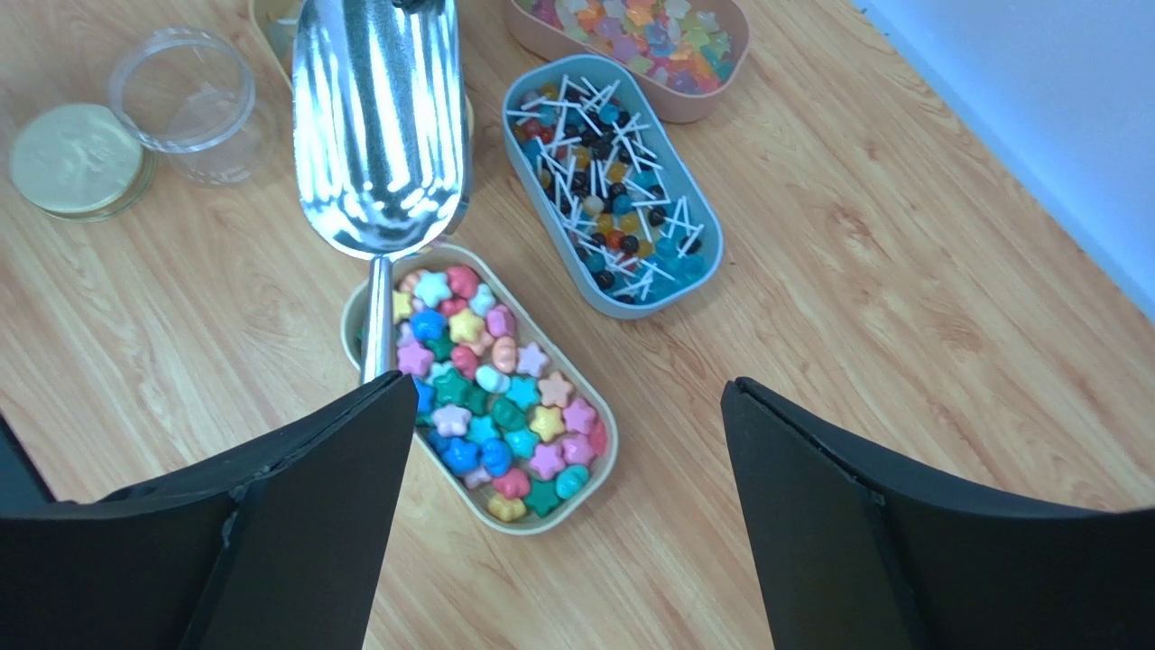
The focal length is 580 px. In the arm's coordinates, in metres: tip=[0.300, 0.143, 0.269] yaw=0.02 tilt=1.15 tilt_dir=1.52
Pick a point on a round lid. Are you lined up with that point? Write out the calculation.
Round lid: pixel (78, 154)
Where the gripper would land, going straight down: (520, 445)
Error right in the picture ≈ -0.307 m
Error up in the picture ≈ 0.195 m
Picture right, in the arm's axes = (cos(yaw), sin(yaw)) = (cos(0.02), sin(0.02)) = (1.000, 0.020)
Picture up, in the arm's axes = (-sin(yaw), cos(yaw)) = (-0.020, 1.000)
Move = error right × picture right + error up × picture up = -0.307 × (1.000, 0.020) + 0.195 × (-0.020, 1.000) = (-0.311, 0.189) m
Goal = tip + move = (0.300, 0.143) + (-0.311, 0.189) = (-0.011, 0.332) m
Distance to move = √((-0.311)² + 0.189²) = 0.364 m
Lined up (within 0.02 m)? 0.364 ≥ 0.02, so no
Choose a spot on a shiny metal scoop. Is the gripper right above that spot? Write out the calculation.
Shiny metal scoop: pixel (379, 87)
Where the gripper would land, going straight down: (520, 445)
Error right in the picture ≈ -0.060 m
Error up in the picture ≈ 0.106 m
Picture right, in the arm's axes = (cos(yaw), sin(yaw)) = (cos(0.02), sin(0.02)) = (1.000, 0.020)
Picture up, in the arm's axes = (-sin(yaw), cos(yaw)) = (-0.020, 1.000)
Move = error right × picture right + error up × picture up = -0.060 × (1.000, 0.020) + 0.106 × (-0.020, 1.000) = (-0.062, 0.105) m
Goal = tip + move = (0.300, 0.143) + (-0.062, 0.105) = (0.238, 0.248) m
Distance to move = √((-0.062)² + 0.105²) = 0.122 m
Lined up (within 0.02 m)? 0.122 ≥ 0.02, so no
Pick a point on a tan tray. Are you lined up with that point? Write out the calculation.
Tan tray: pixel (451, 258)
Where the gripper would land, going straight down: (520, 445)
Error right in the picture ≈ -0.050 m
Error up in the picture ≈ 0.129 m
Picture right, in the arm's axes = (cos(yaw), sin(yaw)) = (cos(0.02), sin(0.02)) = (1.000, 0.020)
Picture up, in the arm's axes = (-sin(yaw), cos(yaw)) = (-0.020, 1.000)
Move = error right × picture right + error up × picture up = -0.050 × (1.000, 0.020) + 0.129 × (-0.020, 1.000) = (-0.053, 0.128) m
Goal = tip + move = (0.300, 0.143) + (-0.053, 0.128) = (0.247, 0.271) m
Distance to move = √((-0.053)² + 0.128²) = 0.139 m
Lined up (within 0.02 m)? 0.139 ≥ 0.02, so no
